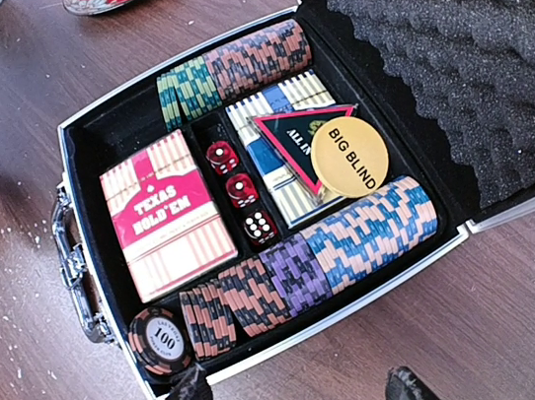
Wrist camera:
<question>The chrome handle would vanish from the frame earliest under a pan in which direction, right or left?</question>
<answer>right</answer>
<question>In a mirror-image copy of the picture, is the chrome handle farther right than the yellow BIG BLIND disc?</question>
<answer>yes</answer>
